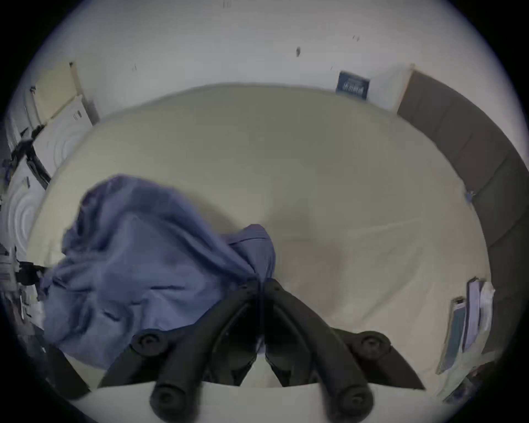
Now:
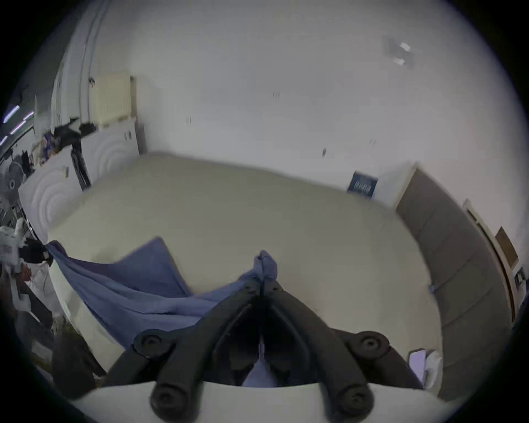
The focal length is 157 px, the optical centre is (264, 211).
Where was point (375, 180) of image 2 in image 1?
[367, 81]
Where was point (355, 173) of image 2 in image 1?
[342, 73]
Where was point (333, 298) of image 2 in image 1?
[365, 205]
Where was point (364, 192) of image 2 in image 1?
[357, 94]
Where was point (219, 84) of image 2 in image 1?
[159, 20]
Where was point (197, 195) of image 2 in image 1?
[142, 126]
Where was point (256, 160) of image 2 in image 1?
[216, 79]
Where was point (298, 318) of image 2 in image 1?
on the gripper
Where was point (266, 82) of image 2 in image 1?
out of view
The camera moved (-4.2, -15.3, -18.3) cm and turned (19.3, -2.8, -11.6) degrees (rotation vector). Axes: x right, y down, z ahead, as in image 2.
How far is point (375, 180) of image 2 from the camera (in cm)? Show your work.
Match in image 1: (367, 81)
Lens distortion: too large to triangulate
Estimated depth ≈ 82.5 cm
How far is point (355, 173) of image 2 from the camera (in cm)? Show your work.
Match in image 1: (342, 73)
Lens distortion: too large to triangulate
Estimated depth ≈ 85.0 cm
